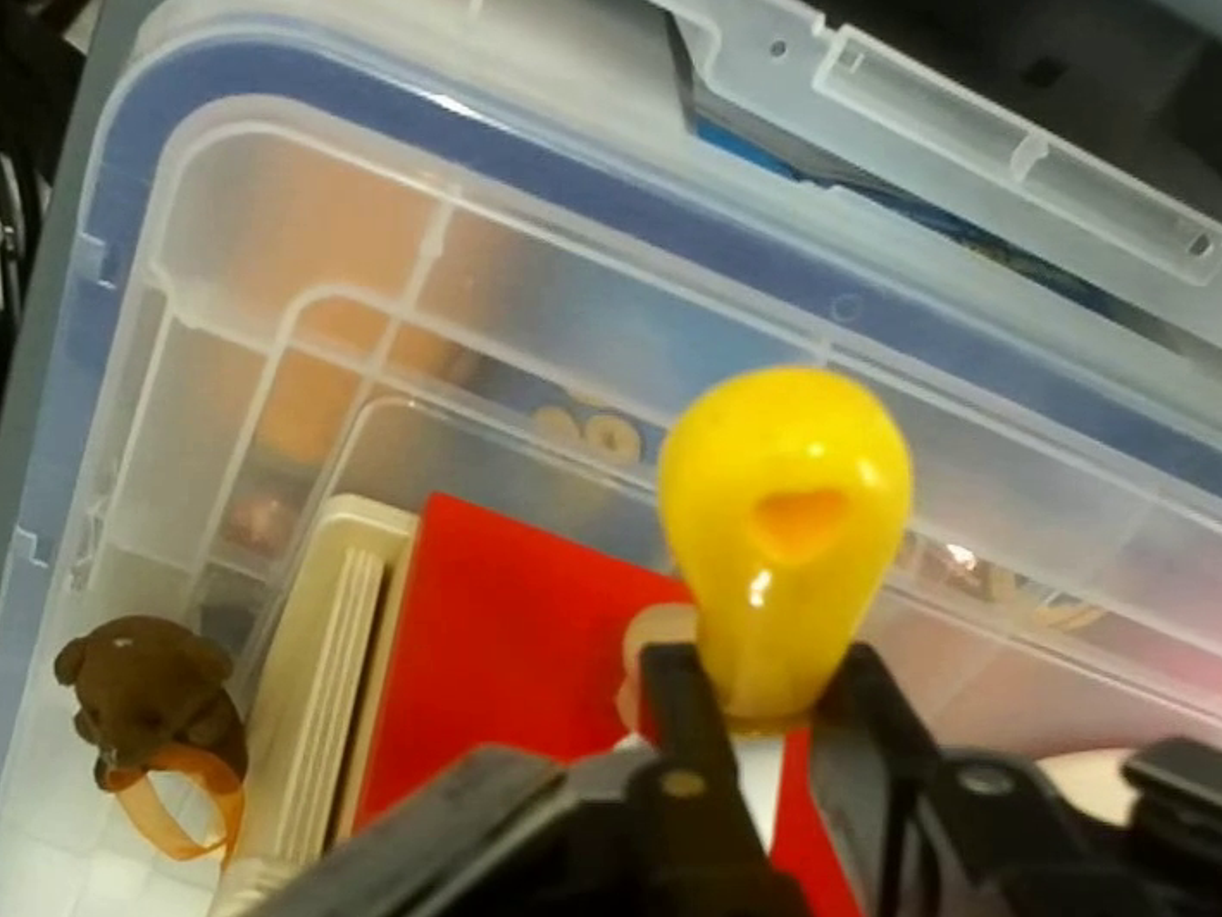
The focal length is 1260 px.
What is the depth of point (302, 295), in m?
0.260
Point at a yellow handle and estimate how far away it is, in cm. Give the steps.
Location: (785, 462)
Edges: (683, 575), (908, 512)
Apparent span = sqrt((908 - 683)^2 + (575 - 512)^2) = 234 px
Physical span ≈ 2.8 cm
Depth = focal length * physical span / apparent span = 1260 * 2.8 / 234 = 15.1 cm
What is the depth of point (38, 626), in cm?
34.2
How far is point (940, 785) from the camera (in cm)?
12.7
